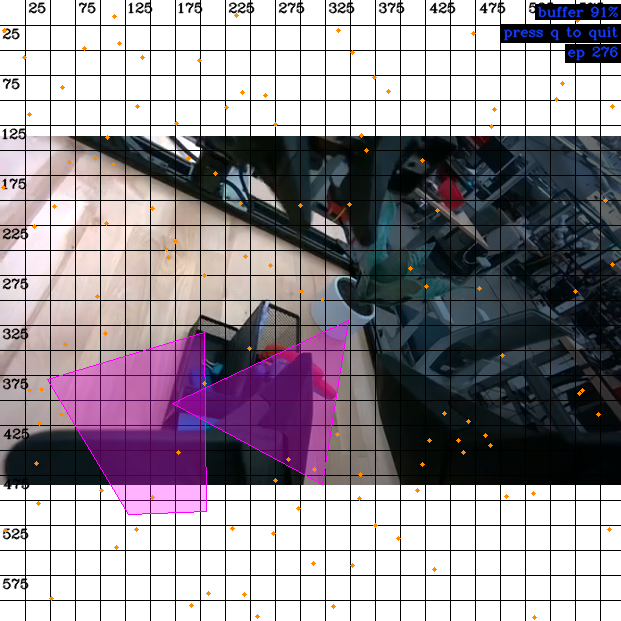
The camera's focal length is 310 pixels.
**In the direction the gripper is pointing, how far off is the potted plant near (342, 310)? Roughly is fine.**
0.39 metres

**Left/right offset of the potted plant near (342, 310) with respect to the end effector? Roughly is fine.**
right 0.04 metres

